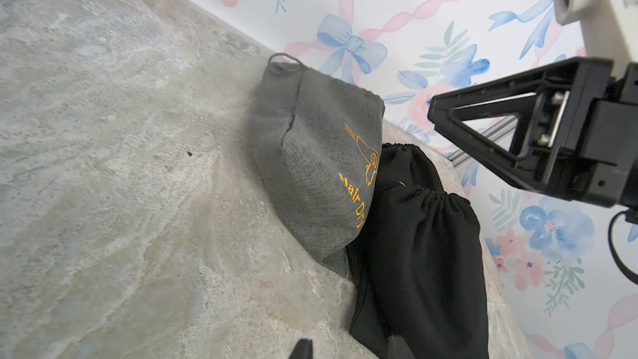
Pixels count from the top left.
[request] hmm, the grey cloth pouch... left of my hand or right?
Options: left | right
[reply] left
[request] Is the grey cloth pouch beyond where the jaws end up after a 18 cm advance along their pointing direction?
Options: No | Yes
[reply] Yes
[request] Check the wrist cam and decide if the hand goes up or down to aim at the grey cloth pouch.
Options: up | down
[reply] up
